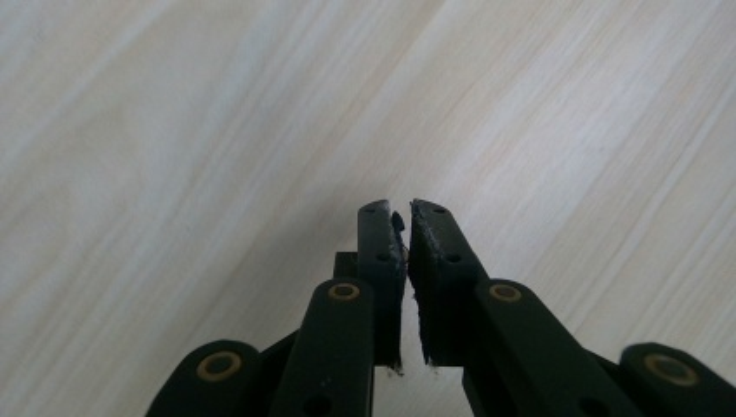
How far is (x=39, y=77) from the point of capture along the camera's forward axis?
12.0 centimetres

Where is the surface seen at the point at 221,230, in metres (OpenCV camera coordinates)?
(-0.050, 0.007, 0.127)

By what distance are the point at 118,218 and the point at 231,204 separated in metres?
0.037

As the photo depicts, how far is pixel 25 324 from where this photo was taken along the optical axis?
0.402 ft

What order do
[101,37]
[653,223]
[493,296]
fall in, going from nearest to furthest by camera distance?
[493,296] < [101,37] < [653,223]

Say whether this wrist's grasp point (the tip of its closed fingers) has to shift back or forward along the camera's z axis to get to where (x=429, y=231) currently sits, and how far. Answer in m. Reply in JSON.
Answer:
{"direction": "back", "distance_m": 0.025}

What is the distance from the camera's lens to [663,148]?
0.464ft

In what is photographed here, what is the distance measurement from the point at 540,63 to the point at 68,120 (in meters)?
0.163

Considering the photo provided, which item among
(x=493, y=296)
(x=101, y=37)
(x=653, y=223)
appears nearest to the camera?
(x=493, y=296)

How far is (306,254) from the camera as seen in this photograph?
13.0 centimetres

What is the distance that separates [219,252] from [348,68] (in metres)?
0.076

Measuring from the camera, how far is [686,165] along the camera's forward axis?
142mm

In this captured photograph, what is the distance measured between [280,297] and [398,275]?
0.213 feet

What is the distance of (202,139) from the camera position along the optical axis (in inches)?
4.94

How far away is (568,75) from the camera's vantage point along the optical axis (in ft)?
0.451

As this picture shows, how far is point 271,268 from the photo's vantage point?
0.129 meters

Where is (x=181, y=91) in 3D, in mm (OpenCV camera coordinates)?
(-62, -39, 124)

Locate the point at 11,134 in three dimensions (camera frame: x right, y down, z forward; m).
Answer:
(-0.115, -0.024, 0.120)

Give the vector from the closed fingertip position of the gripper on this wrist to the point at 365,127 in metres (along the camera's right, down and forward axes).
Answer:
(-0.011, -0.036, 0.017)

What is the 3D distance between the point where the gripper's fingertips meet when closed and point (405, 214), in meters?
0.021

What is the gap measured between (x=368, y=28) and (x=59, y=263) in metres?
0.130

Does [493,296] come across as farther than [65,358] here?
No

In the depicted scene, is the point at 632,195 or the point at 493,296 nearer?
the point at 493,296

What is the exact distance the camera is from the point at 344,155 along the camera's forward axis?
13.0cm

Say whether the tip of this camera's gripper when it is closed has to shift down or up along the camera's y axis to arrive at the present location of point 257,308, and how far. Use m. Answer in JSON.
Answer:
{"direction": "down", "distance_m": 0.027}

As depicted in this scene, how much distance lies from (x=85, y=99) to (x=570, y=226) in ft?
0.568

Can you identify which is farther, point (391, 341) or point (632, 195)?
point (632, 195)
